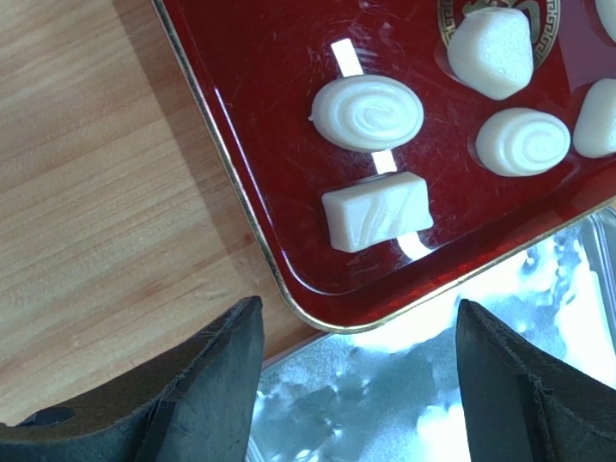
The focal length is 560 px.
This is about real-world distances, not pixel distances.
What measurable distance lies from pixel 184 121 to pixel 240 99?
20mm

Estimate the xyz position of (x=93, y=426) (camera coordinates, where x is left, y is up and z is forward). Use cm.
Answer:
(2.6, -2.4, 7.0)

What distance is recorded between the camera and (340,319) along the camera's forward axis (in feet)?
0.639

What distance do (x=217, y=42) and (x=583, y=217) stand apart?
15.3 cm

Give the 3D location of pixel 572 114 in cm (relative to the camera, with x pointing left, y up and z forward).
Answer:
(-11.1, 4.9, 22.4)

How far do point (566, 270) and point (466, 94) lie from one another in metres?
0.094

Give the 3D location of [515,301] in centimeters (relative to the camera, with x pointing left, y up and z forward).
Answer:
(-9.1, -3.1, 23.5)

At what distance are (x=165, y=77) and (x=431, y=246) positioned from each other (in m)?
0.114

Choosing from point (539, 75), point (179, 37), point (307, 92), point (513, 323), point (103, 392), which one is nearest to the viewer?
point (103, 392)

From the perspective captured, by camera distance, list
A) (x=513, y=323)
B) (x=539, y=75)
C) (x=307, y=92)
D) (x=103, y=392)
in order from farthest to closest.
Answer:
(x=513, y=323), (x=539, y=75), (x=307, y=92), (x=103, y=392)

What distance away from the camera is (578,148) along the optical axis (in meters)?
0.226

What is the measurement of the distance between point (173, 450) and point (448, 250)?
15.8cm

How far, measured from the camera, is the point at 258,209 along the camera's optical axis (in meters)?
0.184

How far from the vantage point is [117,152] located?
0.596 feet

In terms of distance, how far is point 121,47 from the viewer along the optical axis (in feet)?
0.579

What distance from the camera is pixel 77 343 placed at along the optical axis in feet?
0.620

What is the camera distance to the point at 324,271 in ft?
0.676

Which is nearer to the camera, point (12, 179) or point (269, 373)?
point (12, 179)

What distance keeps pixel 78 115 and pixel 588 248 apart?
0.211m

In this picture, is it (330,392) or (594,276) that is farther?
(594,276)

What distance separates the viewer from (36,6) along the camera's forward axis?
16.9 cm

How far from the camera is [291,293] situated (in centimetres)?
18.4

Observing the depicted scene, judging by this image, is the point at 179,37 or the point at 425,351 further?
the point at 425,351
